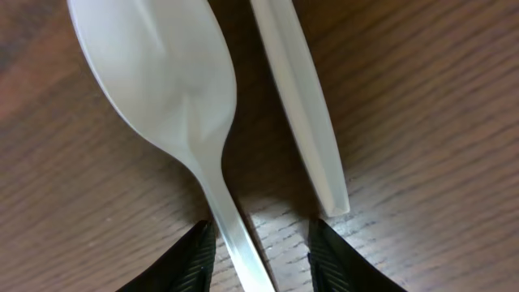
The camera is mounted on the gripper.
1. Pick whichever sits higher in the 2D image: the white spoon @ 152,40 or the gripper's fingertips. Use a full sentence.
In the 2D image, the white spoon @ 152,40 appears higher than the gripper's fingertips.
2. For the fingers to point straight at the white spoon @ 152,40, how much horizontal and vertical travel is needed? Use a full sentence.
The sideways and vertical offset from the gripper's axis to the white spoon @ 152,40 is 0.029 m left and 0.067 m up.
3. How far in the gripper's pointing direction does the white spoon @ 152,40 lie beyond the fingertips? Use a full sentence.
The forward distance from the fingertips along the tool axis to the white spoon @ 152,40 is 0.006 m.
